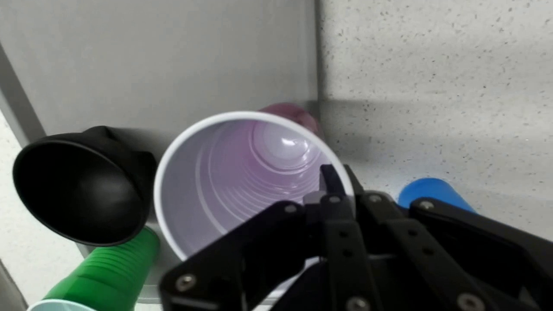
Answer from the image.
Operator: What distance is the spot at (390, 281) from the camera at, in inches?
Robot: The estimated depth of the spot at (390, 281) from the camera is 3.4 in.
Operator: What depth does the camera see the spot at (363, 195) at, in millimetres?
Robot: The spot at (363, 195) has a depth from the camera of 130 mm.
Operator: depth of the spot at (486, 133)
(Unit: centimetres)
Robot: The range from the camera to the spot at (486, 133) is 29.3 cm.
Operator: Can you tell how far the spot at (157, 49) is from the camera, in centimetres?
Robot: From where the picture was taken, the spot at (157, 49) is about 27.8 cm away.
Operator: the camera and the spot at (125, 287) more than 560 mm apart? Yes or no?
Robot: No
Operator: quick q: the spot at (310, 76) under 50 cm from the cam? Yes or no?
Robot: Yes
